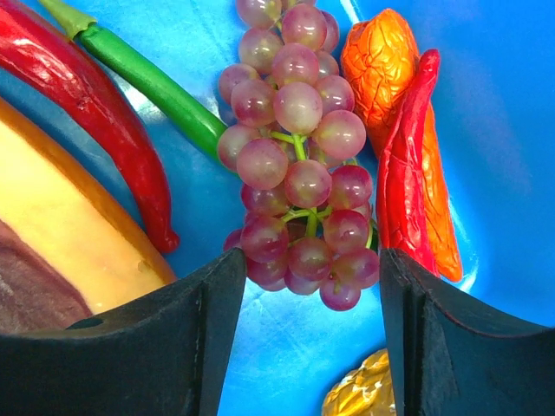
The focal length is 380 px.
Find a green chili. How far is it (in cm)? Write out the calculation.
Position in the image: (150, 82)
Endpoints: (127, 82), (147, 59)
Size in the image = sqrt((147 - 127)^2 + (82 - 59)^2) = 30 px
Real size: about 1.1 cm
Depth = focal length * real size / size in the image = 380 * 1.1 / 30 = 13.9 cm
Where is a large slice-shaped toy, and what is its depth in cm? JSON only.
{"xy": [42, 225], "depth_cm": 12.6}
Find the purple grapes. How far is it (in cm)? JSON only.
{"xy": [298, 156], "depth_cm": 13.9}
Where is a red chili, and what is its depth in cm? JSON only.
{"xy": [95, 113], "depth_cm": 12.8}
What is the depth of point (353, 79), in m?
0.162
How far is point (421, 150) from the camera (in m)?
0.164
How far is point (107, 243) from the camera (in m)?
0.133
